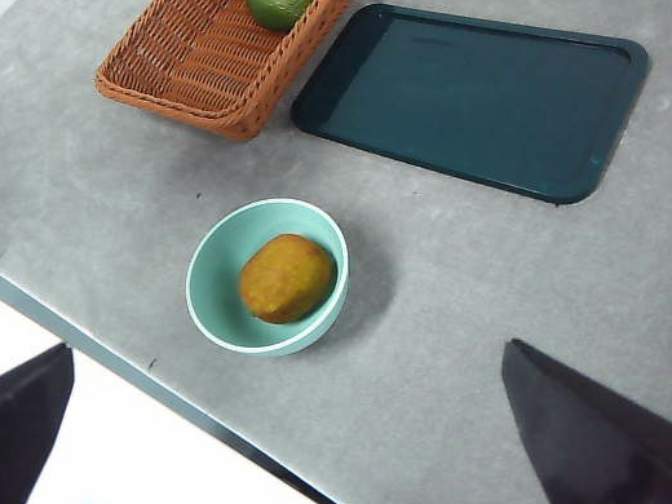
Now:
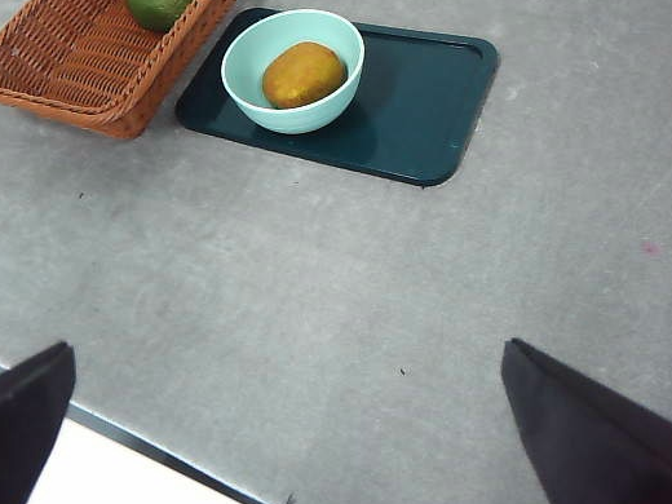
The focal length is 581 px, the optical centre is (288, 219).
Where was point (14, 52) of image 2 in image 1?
[139, 51]
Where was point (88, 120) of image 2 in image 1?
[209, 124]
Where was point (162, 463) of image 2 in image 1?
[272, 472]
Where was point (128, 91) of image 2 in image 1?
[248, 95]
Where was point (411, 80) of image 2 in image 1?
[546, 85]
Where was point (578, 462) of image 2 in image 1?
on the gripper
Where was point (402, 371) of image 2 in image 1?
hidden
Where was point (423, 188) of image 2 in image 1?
[557, 205]
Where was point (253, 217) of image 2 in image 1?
[368, 228]
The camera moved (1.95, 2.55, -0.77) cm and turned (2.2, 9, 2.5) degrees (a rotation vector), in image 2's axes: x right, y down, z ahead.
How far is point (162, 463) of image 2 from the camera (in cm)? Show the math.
Match in image 1: (272, 472)
Lens distortion: small
Corrected for the turn = (272, 472) rotated by (-2.2, -9, -2.5) degrees = (190, 506)
Disparity in y = 506 - 463 = 43 px
Pixels from centre = 506 - 219 = 287 px
Depth = (focal length * move down - pixels from centre * move ahead) / disparity = (581 * 2.55 - 287 * (-0.77)) / 43 = (1481.55 - (-220.99)) / 43 = 1702.54 / 43 = 39.6 cm
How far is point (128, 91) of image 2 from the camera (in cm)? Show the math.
Match in image 1: (248, 95)
Lens distortion: small
Corrected for the turn = (248, 95) rotated by (-2.2, -9, -2.5) degrees = (150, 119)
Disparity in y = 119 - 91 = 28 px
Pixels from centre = 119 - 219 = -100 px
Depth = (focal length * move down - pixels from centre * move ahead) / disparity = (581 * 2.55 - (-100) * (-0.77)) / 28 = (1481.55 - 77) / 28 = 1404.55 / 28 = 50.2 cm
